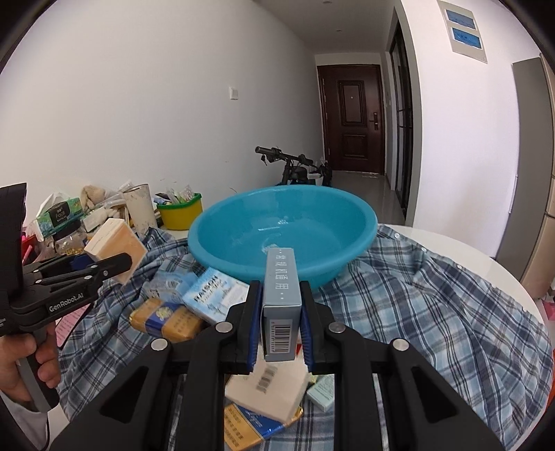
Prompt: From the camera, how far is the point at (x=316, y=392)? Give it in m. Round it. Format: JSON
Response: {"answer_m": 0.17}

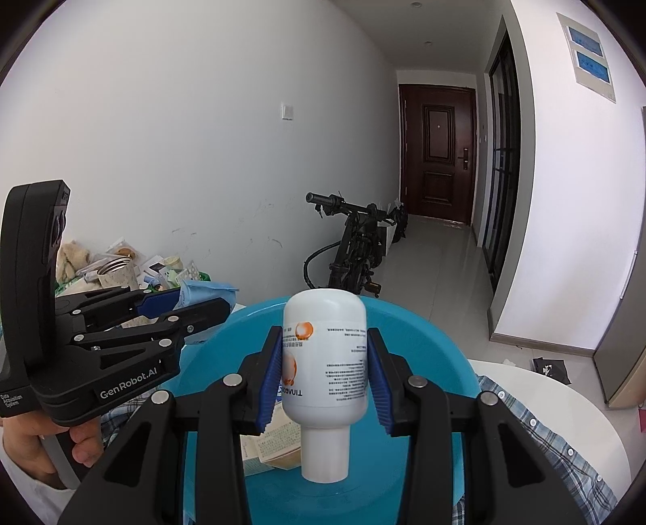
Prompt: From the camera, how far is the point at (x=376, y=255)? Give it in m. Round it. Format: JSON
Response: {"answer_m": 2.16}

